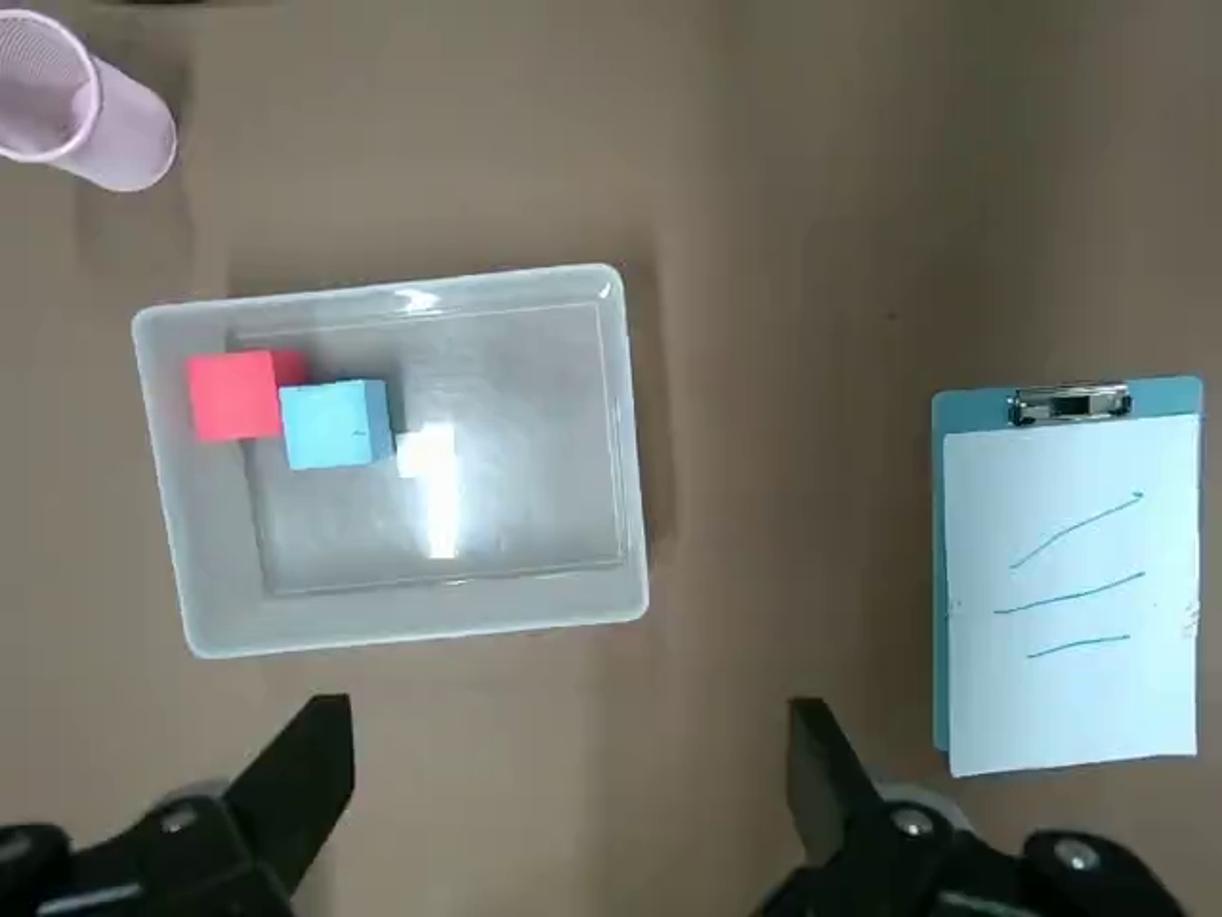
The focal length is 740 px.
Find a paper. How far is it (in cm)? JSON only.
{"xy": [1072, 520], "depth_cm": 60.9}
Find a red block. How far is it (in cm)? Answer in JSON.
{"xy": [235, 386], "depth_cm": 52.4}
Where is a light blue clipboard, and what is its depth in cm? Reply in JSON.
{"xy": [982, 409], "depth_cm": 59.7}
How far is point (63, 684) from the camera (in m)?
0.612
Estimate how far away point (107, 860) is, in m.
0.095
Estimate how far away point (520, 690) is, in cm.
62.0
